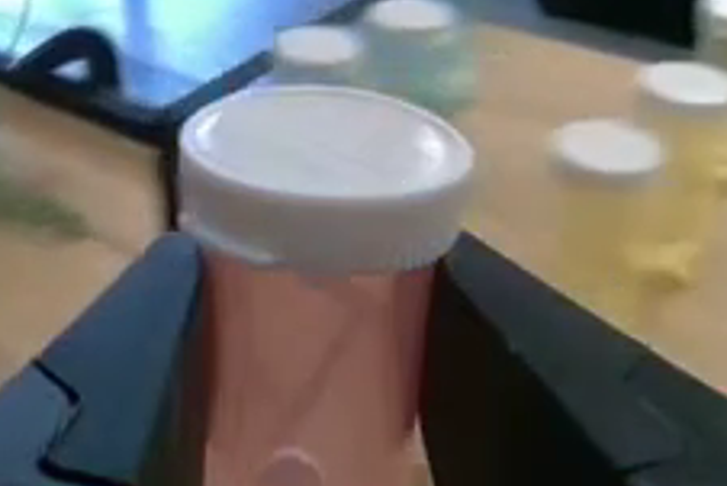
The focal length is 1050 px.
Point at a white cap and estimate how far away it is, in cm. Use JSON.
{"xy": [329, 172], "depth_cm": 9.2}
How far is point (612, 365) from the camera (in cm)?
7.4
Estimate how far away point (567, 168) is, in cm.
25.2
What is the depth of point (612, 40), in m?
2.901
